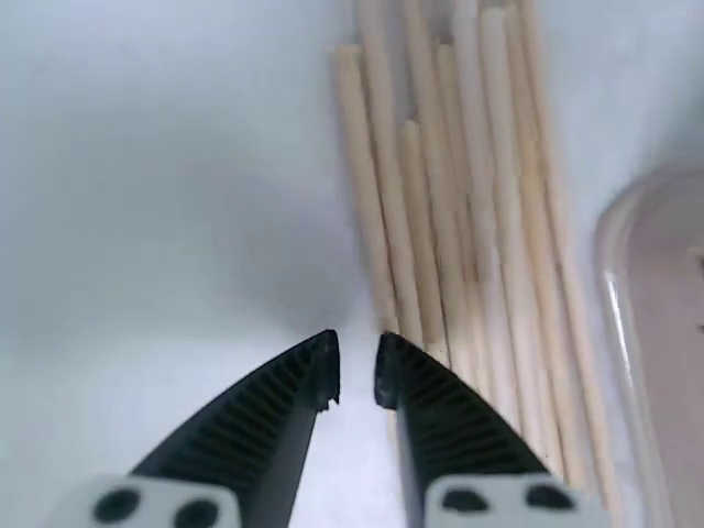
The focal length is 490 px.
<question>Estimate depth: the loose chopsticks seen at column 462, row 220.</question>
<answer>0.142 meters.</answer>
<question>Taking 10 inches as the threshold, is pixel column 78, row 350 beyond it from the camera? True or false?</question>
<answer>False.</answer>
